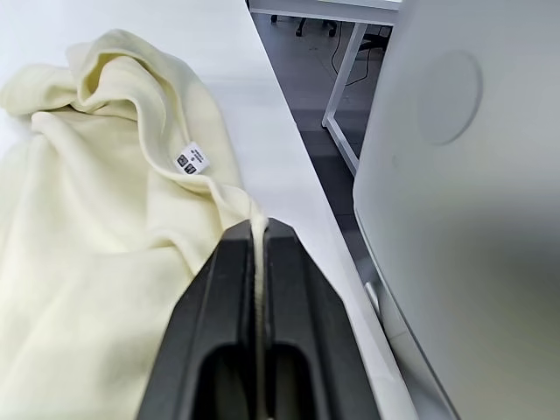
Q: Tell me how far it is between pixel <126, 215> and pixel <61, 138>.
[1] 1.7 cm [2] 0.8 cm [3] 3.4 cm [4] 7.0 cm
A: 4
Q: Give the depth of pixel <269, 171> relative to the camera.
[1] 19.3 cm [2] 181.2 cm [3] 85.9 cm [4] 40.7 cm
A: 1
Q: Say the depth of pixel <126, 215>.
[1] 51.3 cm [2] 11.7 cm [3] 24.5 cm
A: 2
